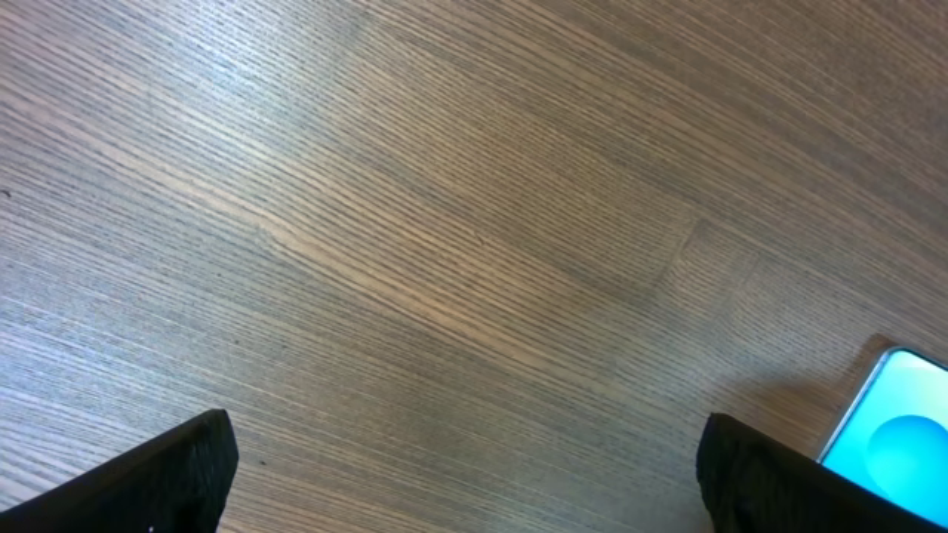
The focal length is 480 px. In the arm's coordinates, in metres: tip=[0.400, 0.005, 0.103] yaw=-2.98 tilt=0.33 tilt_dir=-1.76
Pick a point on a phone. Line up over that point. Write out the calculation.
Phone: pixel (886, 449)
Where the gripper would land: (441, 307)
Error right in the picture ~ 0.226 m
Error up in the picture ~ -0.077 m
Picture right, in the arm's axes = (cos(yaw), sin(yaw)) = (cos(-2.98), sin(-2.98)) = (-0.987, -0.161)
Picture up, in the arm's axes = (-sin(yaw), cos(yaw)) = (0.161, -0.987)
Move = error right * picture right + error up * picture up = 0.226 * (-0.987, -0.161) + (-0.077) * (0.161, -0.987) = (-0.235, 0.040) m
Target = tip + move = (0.400, 0.005) + (-0.235, 0.040) = (0.165, 0.045) m
Length of the move = sqrt((-0.235)**2 + 0.040**2) = 0.238 m
Lined up already (within 0.02 m)? 0.238 >= 0.02, so no
